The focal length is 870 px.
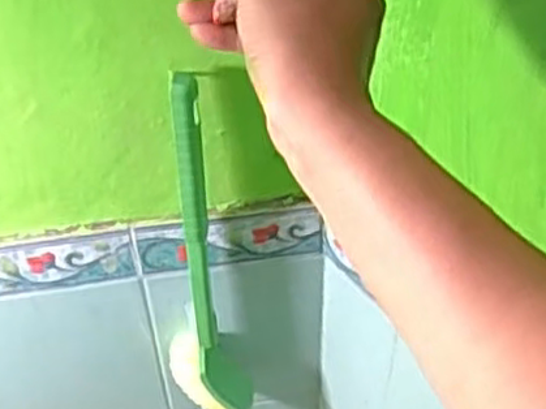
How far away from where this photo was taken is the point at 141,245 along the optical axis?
80.7 cm

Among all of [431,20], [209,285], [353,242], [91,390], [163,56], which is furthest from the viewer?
[91,390]

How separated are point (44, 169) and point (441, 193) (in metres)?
0.461

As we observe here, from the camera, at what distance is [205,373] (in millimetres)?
878

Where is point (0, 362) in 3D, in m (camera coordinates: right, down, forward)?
(-0.279, 0.162, 0.898)

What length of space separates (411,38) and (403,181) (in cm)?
28.7

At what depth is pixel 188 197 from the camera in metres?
0.720

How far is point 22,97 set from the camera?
2.217 feet

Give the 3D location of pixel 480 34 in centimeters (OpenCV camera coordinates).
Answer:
(13.3, -10.9, 55.8)

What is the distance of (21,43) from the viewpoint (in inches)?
25.25

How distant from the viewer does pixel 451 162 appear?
64.4 cm

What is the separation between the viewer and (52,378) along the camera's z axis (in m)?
0.938

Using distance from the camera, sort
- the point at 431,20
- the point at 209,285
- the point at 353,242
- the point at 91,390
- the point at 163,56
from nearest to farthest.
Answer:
1. the point at 353,242
2. the point at 431,20
3. the point at 163,56
4. the point at 209,285
5. the point at 91,390

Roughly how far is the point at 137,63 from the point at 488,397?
428mm

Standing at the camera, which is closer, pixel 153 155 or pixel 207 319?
pixel 153 155

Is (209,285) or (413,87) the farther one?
(209,285)

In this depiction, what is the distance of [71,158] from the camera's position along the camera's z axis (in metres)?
0.730

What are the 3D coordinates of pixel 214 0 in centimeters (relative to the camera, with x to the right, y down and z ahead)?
(-3.1, -10.9, 46.9)

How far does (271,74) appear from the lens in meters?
0.401

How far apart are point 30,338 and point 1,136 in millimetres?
257

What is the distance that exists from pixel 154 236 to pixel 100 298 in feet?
0.319

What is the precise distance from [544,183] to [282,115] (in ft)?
0.778

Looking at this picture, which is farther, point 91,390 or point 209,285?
point 91,390
